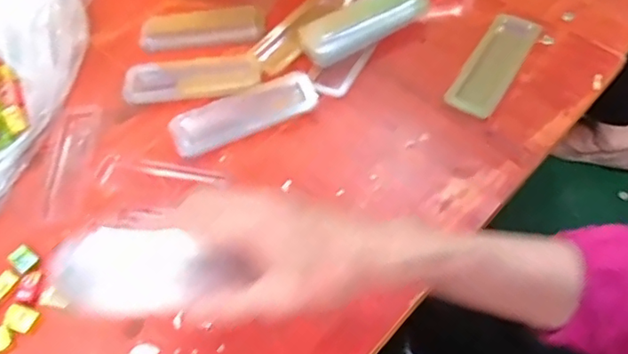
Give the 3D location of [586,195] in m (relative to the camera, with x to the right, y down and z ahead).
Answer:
(0.610, 0.041, 1.276)

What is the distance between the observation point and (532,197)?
131.1 centimetres

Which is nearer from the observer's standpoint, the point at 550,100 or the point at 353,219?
the point at 353,219

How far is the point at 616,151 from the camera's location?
118.8 centimetres

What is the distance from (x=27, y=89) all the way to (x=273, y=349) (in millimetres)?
358

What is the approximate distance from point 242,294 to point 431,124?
0.266m

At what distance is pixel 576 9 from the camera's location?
0.615 meters

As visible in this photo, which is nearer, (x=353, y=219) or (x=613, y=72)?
(x=353, y=219)

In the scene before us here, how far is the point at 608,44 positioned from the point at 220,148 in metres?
0.402

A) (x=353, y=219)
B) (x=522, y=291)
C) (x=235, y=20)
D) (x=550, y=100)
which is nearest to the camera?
(x=522, y=291)

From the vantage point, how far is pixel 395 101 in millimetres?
559

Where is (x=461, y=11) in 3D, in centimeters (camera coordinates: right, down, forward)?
(16.0, -18.0, 61.8)

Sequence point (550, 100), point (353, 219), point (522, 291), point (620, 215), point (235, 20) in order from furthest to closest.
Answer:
point (620, 215) > point (235, 20) > point (550, 100) > point (353, 219) > point (522, 291)

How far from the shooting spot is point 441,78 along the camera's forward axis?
0.569 meters

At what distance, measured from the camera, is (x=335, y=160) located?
20.82 inches

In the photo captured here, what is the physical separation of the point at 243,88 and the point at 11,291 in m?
0.272

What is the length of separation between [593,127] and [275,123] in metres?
0.915

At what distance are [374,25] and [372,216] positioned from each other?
0.205 m

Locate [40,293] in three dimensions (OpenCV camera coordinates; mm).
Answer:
(-226, 97, 482)

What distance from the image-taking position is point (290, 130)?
0.554 m

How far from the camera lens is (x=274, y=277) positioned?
0.357 m

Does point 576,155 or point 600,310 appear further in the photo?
point 576,155

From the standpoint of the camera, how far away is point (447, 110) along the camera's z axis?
1.781 ft
